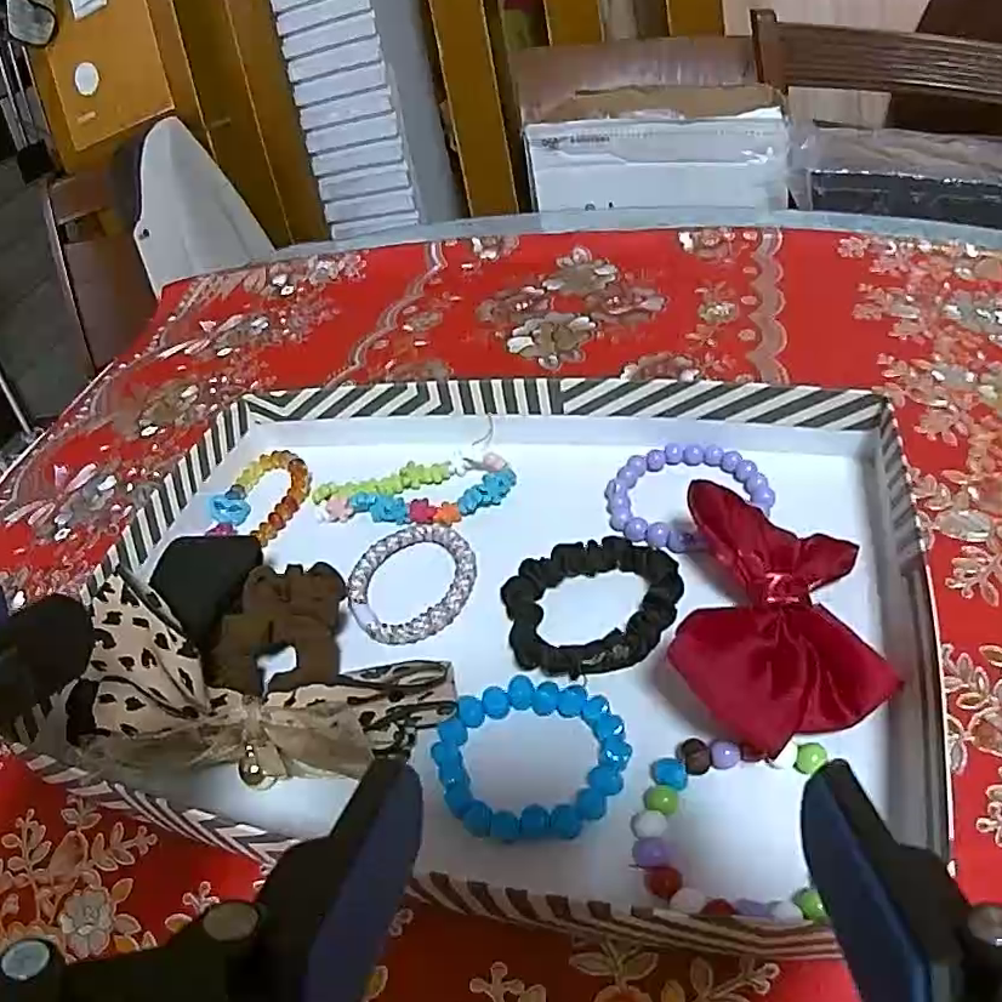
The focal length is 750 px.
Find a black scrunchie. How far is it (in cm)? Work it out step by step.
Location: (574, 559)
Opposite edges: (510, 621), (683, 589)
Apparent size = sqrt((683 - 510)**2 + (621 - 589)**2) = 176 px
True size ~ 6.4 cm
Distance = focal length * true size / apparent size = 750 * 6.4 / 176 = 27.3 cm
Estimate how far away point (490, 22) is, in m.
0.878
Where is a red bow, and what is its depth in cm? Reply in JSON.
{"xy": [775, 670], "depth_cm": 21.8}
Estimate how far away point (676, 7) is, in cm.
79.5
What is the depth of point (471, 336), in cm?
45.5
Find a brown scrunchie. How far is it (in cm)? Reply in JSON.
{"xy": [290, 603], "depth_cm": 27.2}
